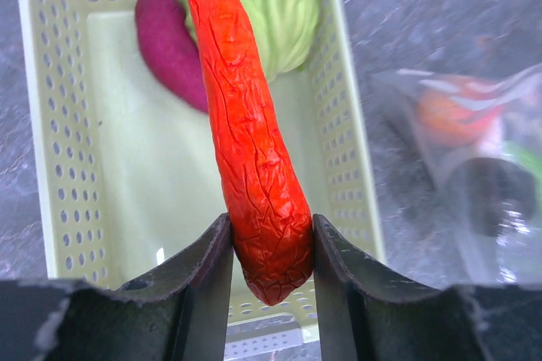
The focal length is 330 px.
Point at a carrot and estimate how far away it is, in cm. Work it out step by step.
Pixel: (267, 206)
Edges: (215, 155), (283, 141)
Span in the image = √((283 − 215)² + (155 − 141)²) = 69 px
Physical span ≈ 2.7 cm
Depth = focal length × physical span ÷ span in the image = 330 × 2.7 ÷ 69 = 12.9 cm
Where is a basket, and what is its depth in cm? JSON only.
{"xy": [123, 146], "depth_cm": 27.8}
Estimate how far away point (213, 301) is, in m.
0.092
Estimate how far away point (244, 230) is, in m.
0.126
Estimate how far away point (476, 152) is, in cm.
27.7
